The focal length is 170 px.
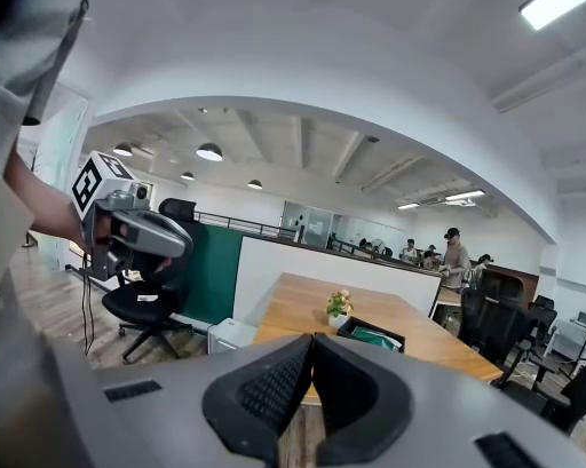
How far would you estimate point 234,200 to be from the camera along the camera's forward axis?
6333mm

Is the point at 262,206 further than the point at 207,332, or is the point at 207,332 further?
the point at 262,206

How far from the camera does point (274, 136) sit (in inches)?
194.31

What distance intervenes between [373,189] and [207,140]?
5.796 m

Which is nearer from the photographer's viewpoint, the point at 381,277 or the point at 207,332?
the point at 207,332

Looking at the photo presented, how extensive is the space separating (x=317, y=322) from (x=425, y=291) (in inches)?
50.08

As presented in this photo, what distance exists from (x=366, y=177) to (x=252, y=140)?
396.4 cm

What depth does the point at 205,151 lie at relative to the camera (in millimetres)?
3073

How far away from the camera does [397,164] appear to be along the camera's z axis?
13.659 ft

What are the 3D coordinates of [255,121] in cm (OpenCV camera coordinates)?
(-106.4, -301.8, 433.2)

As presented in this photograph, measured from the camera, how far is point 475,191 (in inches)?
104.15

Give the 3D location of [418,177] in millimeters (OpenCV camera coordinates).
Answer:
(3734, -1800, 4368)

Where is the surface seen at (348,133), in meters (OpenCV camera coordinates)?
(1.307, -2.544, 3.899)

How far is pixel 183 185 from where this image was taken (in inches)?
244.30

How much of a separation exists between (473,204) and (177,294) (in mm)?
5770

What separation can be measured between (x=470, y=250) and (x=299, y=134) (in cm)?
588.1

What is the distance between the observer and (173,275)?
1.157m

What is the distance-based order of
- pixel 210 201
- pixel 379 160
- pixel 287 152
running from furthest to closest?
pixel 210 201
pixel 287 152
pixel 379 160

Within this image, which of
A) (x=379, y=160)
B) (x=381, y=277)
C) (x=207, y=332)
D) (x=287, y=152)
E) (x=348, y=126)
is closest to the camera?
(x=207, y=332)

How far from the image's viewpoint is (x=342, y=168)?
17.915 ft

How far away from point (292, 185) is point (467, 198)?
5.321 metres

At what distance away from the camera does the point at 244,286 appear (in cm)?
136.3

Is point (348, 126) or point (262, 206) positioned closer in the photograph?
point (348, 126)
